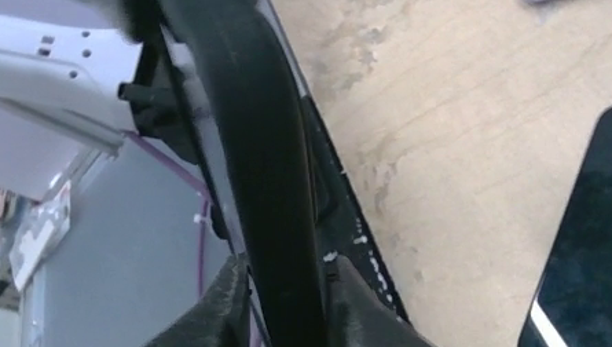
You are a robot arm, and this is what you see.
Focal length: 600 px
What is the distance between the camera and the surface at 44,138 (millimetres)? No need to be exact. Just the number. Answer: 946
What's nearer the camera in this picture, the surface at 593,79 or the surface at 370,19? Answer: surface at 593,79
How far does the surface at 520,303 lie from the point of view of this shot (millimetres)? No need to be exact. Just the number. Answer: 325
Which one is closer to the lens, the surface at 385,212 or the surface at 44,320, in this image? Answer: surface at 385,212
